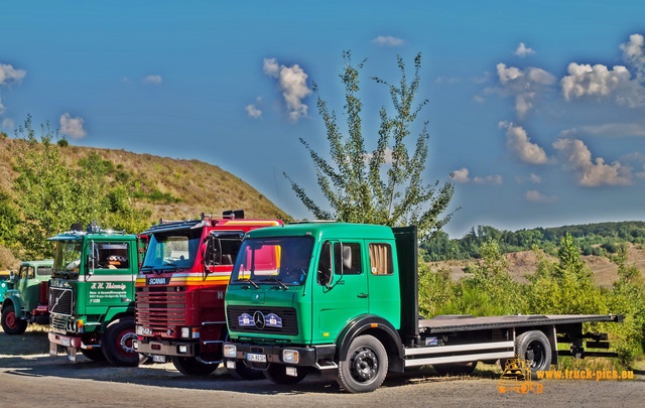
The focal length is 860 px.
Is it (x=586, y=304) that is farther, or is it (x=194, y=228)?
(x=586, y=304)

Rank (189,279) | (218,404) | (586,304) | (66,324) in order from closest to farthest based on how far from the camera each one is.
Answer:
(218,404), (189,279), (66,324), (586,304)

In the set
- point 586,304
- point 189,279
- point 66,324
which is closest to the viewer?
point 189,279

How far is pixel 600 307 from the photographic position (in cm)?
3653

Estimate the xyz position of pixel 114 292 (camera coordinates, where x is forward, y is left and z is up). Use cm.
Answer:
(2047, 498, -212)

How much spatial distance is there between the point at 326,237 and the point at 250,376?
4.45 m

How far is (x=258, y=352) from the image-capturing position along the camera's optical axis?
14.6 metres

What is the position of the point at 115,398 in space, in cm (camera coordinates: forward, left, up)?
(1420, 344, -323)

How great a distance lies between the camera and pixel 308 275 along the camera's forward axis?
46.4 ft

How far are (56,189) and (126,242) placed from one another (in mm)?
17885

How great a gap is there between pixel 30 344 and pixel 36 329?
400 centimetres

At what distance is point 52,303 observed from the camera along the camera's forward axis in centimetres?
2139

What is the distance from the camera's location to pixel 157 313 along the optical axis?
17.2m

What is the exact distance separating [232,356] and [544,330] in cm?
673

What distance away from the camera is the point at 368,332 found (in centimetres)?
1488

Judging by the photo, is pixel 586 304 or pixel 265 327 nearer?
pixel 265 327

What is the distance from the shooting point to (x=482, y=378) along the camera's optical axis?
17406 millimetres

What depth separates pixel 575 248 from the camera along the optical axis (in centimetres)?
7438

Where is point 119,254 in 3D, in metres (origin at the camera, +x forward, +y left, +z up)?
(20.78, 4.94, -1.22)

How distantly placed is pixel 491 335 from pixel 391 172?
25.9ft

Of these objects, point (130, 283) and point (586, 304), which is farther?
point (586, 304)

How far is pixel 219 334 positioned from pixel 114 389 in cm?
222

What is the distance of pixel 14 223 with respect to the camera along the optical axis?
6738 cm
